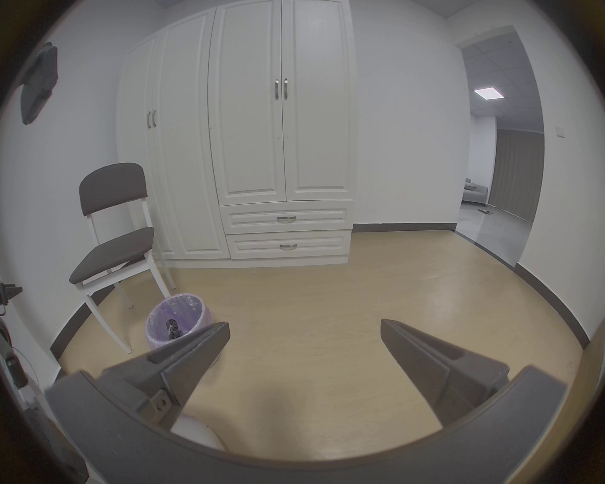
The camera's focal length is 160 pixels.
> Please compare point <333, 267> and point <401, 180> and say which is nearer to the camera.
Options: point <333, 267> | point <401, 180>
point <333, 267>
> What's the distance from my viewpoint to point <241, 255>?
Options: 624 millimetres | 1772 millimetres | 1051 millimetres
1051 millimetres
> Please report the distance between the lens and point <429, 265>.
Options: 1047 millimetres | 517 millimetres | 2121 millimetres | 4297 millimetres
1047 millimetres
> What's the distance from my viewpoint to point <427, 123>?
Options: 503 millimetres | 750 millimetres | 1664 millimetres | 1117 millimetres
1117 millimetres
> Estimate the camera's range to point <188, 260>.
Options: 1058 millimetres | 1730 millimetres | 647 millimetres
1058 millimetres
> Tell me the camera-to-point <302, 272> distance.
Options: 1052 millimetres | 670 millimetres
1052 millimetres
